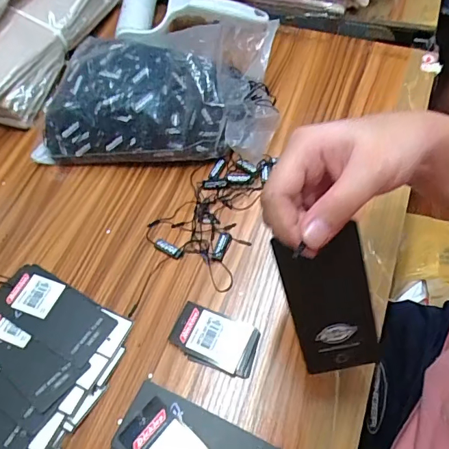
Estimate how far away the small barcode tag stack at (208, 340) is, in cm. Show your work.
Opposite edges: (174, 323), (254, 357)
Actual size ≈ 7.2 cm
Size in the image = sqrt((254 - 174)^2 + (357 - 323)^2) = 87 px
Focal length ≈ 420 px
Distance = focal length * actual size / size in the image = 420 * 7.2 / 87 = 34.8 cm
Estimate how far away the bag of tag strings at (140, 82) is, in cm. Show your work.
Opposite edges: (45, 115), (278, 112)
Actual size ≈ 24.9 cm
Size in the image = sqrt((278 - 45)^2 + (115 - 112)^2) = 233 px
Distance = focal length * actual size / size in the image = 420 * 24.9 / 233 = 44.9 cm
